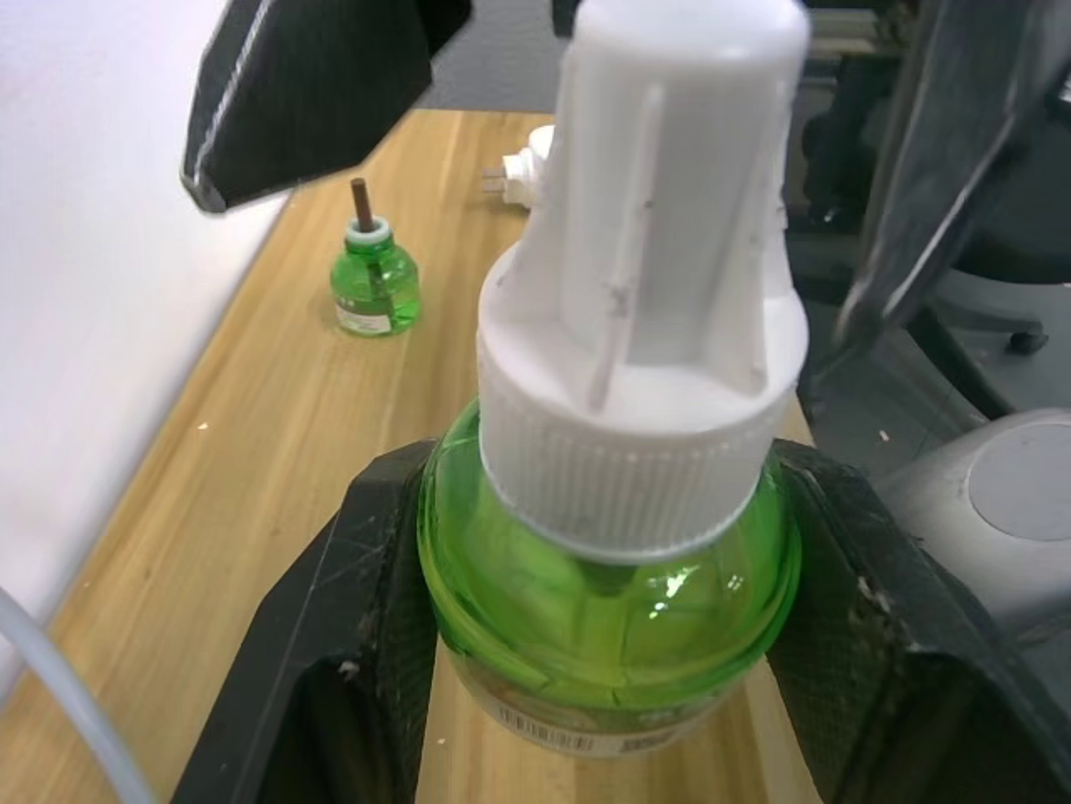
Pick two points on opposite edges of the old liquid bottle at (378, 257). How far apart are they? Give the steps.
True size ≈ 3.4 cm
Edge pixels: (338, 257), (410, 257)
Size in pixels = 410 − 338 = 72 px
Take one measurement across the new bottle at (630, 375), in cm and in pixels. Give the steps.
True size ≈ 2.7 cm
Edge pixels: (479, 371), (793, 381)
Size in pixels = √((793 − 479)² + (381 − 371)²) = 314 px
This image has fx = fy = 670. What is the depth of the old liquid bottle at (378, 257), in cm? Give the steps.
Depth = focal length × true size ÷ size in pixels = 670 × 3.4 ÷ 72 = 31.6 cm
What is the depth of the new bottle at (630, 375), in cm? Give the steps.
Depth = focal length × true size ÷ size in pixels = 670 × 2.7 ÷ 314 = 5.8 cm
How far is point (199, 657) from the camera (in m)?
0.211
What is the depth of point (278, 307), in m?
0.344
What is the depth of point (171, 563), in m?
0.235
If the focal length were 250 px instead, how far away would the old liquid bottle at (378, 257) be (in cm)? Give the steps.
Depth = focal length × true size ÷ size in pixels = 250 × 3.4 ÷ 72 = 11.8 cm
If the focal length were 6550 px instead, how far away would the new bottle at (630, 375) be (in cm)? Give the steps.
Depth = focal length × true size ÷ size in pixels = 6550 × 2.7 ÷ 314 = 56.3 cm
